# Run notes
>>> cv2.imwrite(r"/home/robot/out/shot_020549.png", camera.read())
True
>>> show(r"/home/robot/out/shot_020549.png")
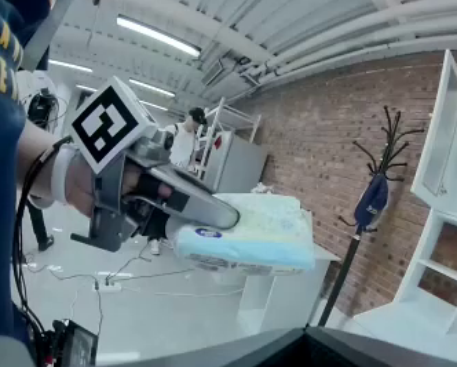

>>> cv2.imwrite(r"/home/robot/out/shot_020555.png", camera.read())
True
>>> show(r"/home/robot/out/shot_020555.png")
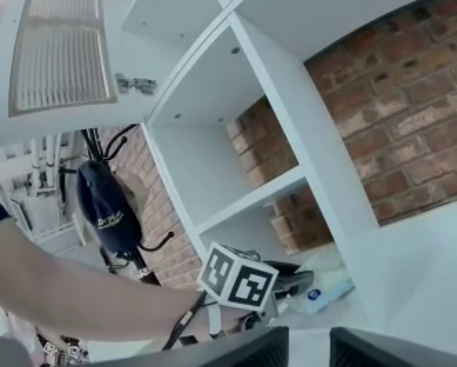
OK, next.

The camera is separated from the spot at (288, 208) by 2 ft.
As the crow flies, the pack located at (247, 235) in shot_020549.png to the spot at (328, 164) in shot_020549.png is 6 ft.
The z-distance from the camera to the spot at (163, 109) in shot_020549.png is 19 ft.
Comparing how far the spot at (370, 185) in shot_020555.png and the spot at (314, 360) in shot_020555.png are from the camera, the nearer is the spot at (314, 360) in shot_020555.png.
